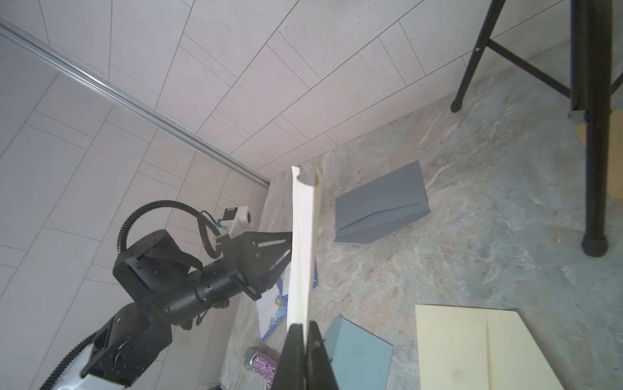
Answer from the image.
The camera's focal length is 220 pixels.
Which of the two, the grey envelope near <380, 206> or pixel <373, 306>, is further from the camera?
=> The grey envelope near <380, 206>.
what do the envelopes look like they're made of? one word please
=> paper
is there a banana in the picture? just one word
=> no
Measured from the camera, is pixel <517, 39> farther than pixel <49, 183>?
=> No.
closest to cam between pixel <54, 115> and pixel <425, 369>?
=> Pixel <425, 369>.
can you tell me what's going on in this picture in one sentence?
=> a black robot arm and a gripper are at a long white strip, above a grey marbled surface with several envelopes lying on it.
